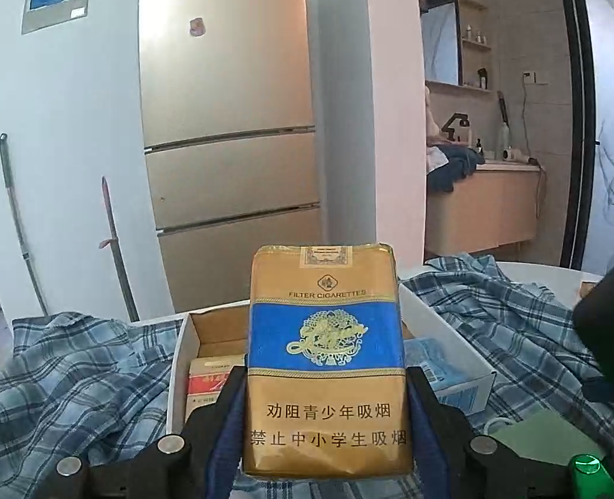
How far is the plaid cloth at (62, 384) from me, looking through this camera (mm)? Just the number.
269

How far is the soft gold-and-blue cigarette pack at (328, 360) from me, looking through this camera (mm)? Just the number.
106

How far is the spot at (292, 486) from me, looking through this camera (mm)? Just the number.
202

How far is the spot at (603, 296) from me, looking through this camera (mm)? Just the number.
80

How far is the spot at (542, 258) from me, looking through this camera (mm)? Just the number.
1858

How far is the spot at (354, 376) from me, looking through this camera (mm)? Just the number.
103

